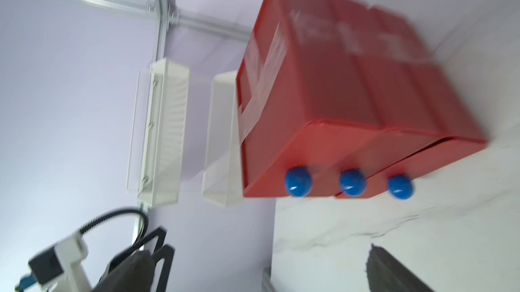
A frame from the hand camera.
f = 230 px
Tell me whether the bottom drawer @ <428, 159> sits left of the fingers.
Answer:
No
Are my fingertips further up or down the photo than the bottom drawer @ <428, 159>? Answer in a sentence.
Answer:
In the photo, the fingertips appear further down.
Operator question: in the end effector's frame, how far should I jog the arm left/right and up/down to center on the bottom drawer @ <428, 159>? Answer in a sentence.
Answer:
Move the gripper 19.7 cm right and 5.5 cm down.
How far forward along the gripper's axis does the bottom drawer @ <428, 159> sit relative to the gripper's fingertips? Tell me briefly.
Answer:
16.1 cm.
